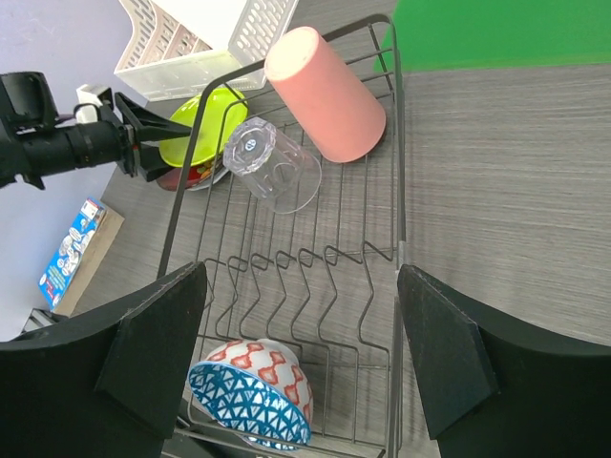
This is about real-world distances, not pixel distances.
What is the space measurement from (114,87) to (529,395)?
87.6cm

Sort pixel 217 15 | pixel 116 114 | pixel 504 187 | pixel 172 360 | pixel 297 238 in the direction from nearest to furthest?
pixel 172 360
pixel 504 187
pixel 297 238
pixel 116 114
pixel 217 15

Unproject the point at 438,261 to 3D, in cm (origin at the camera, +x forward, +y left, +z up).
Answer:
(35.3, -12.4, -3.1)

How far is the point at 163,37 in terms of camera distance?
2.283ft

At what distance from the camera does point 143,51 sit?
68.2 cm

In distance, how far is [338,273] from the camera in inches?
15.93

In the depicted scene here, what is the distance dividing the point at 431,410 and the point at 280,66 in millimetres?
308

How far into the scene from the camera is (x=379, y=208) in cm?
40.7

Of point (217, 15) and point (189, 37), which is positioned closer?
point (217, 15)

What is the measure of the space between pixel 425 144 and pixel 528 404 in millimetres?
374

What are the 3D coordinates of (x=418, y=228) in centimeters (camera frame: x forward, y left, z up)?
(37.6, -11.2, 0.0)

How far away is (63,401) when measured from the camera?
0.210 feet

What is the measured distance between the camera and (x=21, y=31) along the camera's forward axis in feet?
2.06

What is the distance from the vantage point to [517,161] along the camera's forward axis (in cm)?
34.7

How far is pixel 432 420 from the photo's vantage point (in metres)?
0.11

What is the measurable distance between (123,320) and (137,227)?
603 millimetres

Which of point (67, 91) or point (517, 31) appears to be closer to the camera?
point (517, 31)

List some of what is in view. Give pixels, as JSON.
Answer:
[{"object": "rack", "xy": [398, 190]}]
